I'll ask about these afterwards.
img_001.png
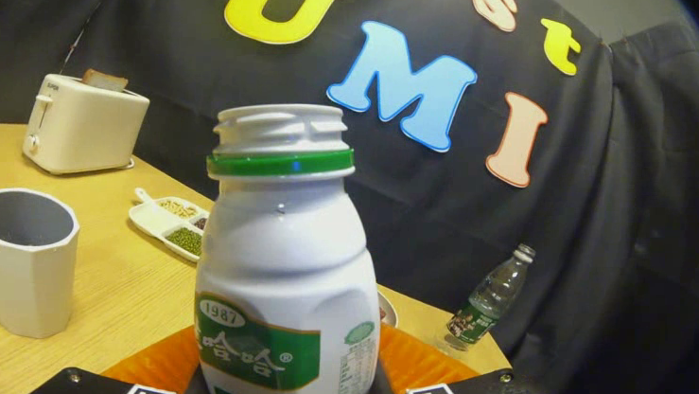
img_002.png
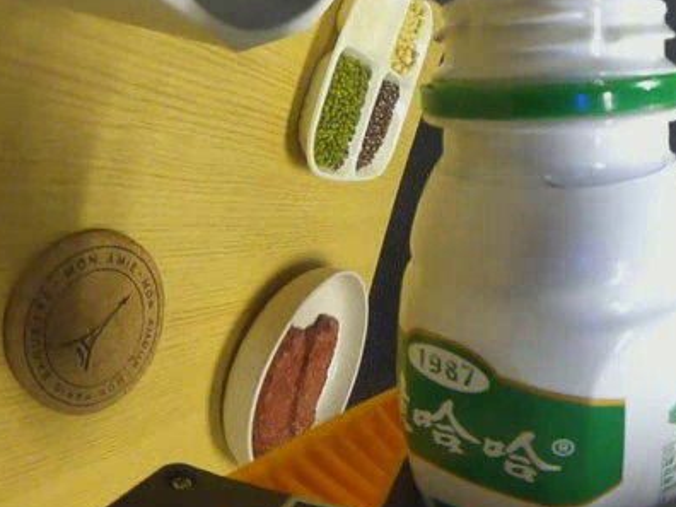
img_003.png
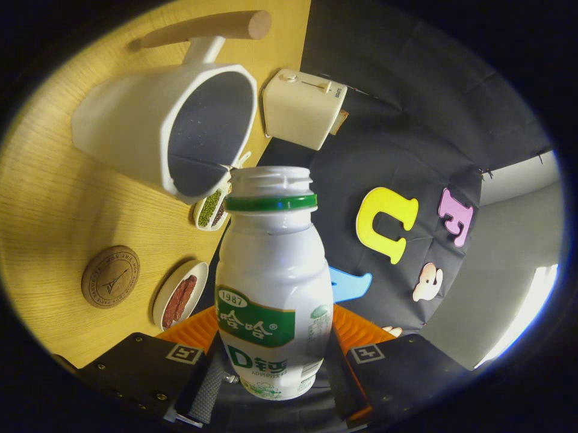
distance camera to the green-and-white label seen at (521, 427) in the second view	7.6 cm.
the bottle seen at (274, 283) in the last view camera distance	7.1 cm.
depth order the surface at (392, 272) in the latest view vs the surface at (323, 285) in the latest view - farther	The surface at (392, 272) in the latest view.
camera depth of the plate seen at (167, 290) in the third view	29.4 cm.
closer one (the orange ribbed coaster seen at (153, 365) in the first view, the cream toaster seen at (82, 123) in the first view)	The orange ribbed coaster.
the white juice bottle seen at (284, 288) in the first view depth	7.0 cm.
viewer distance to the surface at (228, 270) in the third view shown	7.7 cm.
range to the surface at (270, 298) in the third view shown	7.0 cm.
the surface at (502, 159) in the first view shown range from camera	78.3 cm.
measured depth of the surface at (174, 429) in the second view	35.4 cm.
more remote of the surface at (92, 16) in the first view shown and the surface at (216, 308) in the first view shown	The surface at (92, 16) in the first view shown.
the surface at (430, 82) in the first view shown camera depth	74.9 cm.
